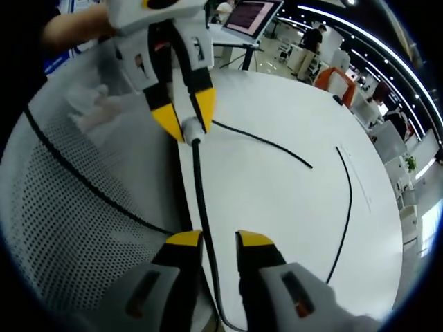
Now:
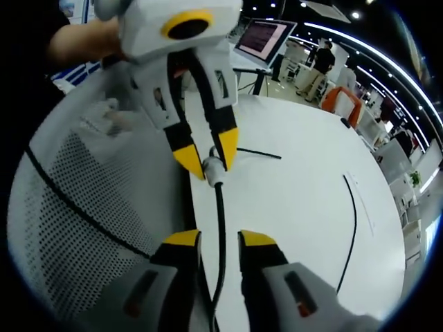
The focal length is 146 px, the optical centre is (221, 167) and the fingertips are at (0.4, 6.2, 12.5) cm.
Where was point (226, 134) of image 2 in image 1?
[203, 94]
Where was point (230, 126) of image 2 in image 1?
[206, 86]
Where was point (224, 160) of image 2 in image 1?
[202, 120]
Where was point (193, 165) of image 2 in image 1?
[172, 125]
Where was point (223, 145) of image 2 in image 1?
[200, 104]
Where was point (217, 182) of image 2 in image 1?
[194, 139]
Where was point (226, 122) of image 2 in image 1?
[202, 82]
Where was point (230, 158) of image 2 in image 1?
[208, 118]
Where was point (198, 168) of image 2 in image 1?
[176, 128]
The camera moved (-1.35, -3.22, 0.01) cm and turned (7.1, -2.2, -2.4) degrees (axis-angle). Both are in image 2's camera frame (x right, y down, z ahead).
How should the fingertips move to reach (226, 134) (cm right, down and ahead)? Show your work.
In image 1: (203, 94)
Lens distortion: too large to triangulate
Depth by eye ≈ 13.7 cm
Right of the camera = (x - centre x) · depth / focal length = (226 - 221) · 13.7 / 146 = 0.5 cm
Down from the camera = (y - centre y) · depth / focal length = (134 - 167) · 13.7 / 146 = -3.1 cm
From the fingertips = (right, down, depth) - fingertips = (0.5, -3.1, 13.7) - (0.4, 6.2, 12.5) = (0.1, -9.3, 1.2) cm
Would the fingertips close on that exact spot? no
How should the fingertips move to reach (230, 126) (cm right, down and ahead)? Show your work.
In image 1: (206, 86)
Lens distortion: too large to triangulate
Depth by eye ≈ 13.5 cm
Right of the camera = (x - centre x) · depth / focal length = (230 - 221) · 13.5 / 146 = 0.8 cm
Down from the camera = (y - centre y) · depth / focal length = (126 - 167) · 13.5 / 146 = -3.8 cm
From the fingertips = (right, down, depth) - fingertips = (0.8, -3.8, 13.5) - (0.4, 6.2, 12.5) = (0.4, -10.0, 1.0) cm
Would the fingertips close on that exact spot? no
